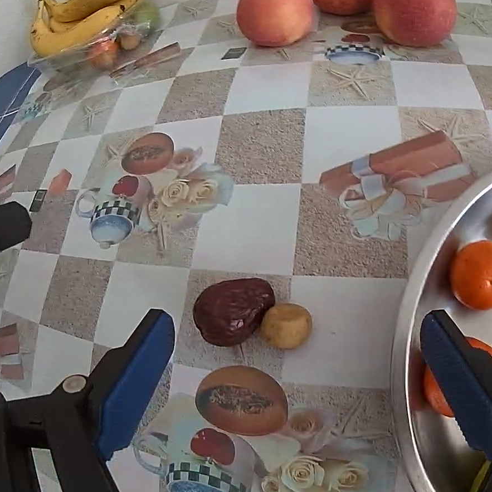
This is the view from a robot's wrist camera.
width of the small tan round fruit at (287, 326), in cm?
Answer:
2.4 cm
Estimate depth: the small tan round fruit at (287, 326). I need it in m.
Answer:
0.161 m
